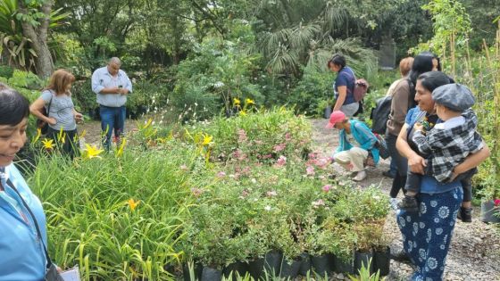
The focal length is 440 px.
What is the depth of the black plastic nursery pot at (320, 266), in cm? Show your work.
Endpoints: (323, 254), (323, 275)
Real span: about 15.1 cm
Span in pixels = 275 - 254 = 21 px
Depth = focal length * real span / span in pixels = 440 * 15.1 / 21 = 316.4 cm
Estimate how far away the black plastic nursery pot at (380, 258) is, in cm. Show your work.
Endpoints: (382, 245), (381, 275)
Real span: about 21.7 cm
Span in pixels = sqrt((382 - 381)^2 + (275 - 245)^2) = 30 px
Depth = focal length * real span / span in pixels = 440 * 21.7 / 30 = 318.3 cm
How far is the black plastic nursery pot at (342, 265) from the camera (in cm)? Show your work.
Endpoints: (334, 264), (353, 264)
Real span: about 13.6 cm
Span in pixels = 353 - 334 = 19 px
Depth = focal length * real span / span in pixels = 440 * 13.6 / 19 = 314.9 cm
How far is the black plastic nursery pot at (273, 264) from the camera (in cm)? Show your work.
Endpoints: (276, 250), (276, 274)
Real span: about 16.1 cm
Span in pixels = 274 - 250 = 24 px
Depth = focal length * real span / span in pixels = 440 * 16.1 / 24 = 295.2 cm
